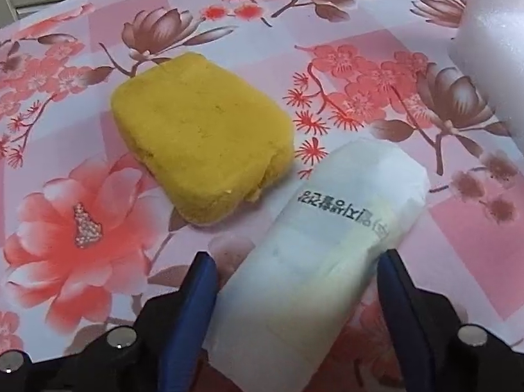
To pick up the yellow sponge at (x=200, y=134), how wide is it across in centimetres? 5.1 centimeters.
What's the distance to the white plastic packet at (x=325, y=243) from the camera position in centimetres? 11.9 centimeters.
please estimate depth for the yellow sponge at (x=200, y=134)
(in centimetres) 13.3 centimeters.
